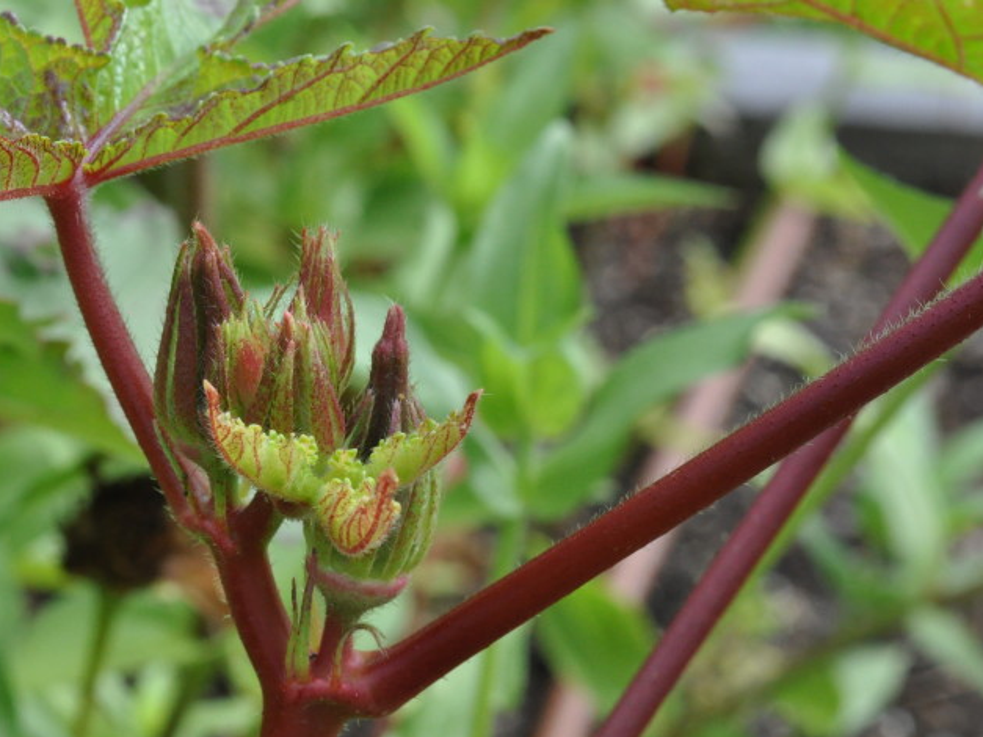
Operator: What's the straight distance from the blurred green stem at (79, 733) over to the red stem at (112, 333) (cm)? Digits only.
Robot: 19.5
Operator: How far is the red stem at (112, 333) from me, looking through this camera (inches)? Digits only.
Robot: 10.8
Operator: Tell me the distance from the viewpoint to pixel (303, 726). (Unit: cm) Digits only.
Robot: 26.9
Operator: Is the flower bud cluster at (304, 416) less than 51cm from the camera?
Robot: Yes
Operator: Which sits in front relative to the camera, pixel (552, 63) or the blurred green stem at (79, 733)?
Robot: blurred green stem at (79, 733)
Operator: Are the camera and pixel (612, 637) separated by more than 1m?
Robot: No
